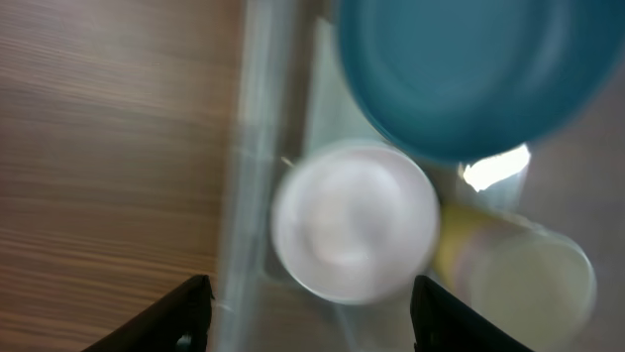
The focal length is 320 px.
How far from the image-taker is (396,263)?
0.782 ft

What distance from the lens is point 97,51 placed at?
25.7 centimetres

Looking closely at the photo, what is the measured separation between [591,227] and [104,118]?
0.476 metres

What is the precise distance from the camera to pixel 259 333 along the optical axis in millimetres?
314

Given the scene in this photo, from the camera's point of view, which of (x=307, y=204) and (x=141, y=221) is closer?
(x=307, y=204)

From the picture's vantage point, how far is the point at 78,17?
0.826 ft

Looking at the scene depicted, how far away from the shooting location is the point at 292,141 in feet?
0.928

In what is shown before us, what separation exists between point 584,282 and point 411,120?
0.151 m

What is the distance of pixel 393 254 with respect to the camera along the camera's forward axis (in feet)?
0.781

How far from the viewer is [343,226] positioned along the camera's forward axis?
23.4 cm

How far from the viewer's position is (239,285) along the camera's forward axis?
303mm

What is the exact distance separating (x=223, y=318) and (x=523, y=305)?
25.0 centimetres

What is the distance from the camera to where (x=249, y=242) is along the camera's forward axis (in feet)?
0.972

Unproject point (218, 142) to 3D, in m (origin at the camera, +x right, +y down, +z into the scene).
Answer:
(-0.081, -0.029, 0.278)

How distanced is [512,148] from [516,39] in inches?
3.61

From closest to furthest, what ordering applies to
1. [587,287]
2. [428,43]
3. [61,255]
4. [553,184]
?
[587,287]
[428,43]
[61,255]
[553,184]

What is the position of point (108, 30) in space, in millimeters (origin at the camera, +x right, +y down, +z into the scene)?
(-163, -116, 255)

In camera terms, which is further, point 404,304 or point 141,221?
point 404,304

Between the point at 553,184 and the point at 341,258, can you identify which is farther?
the point at 553,184

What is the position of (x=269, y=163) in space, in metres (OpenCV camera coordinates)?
(-0.038, -0.011, 0.285)

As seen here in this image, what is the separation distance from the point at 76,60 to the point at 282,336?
30.4 cm

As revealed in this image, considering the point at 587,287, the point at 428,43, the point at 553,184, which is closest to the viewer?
the point at 587,287

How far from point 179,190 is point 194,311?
0.717 ft
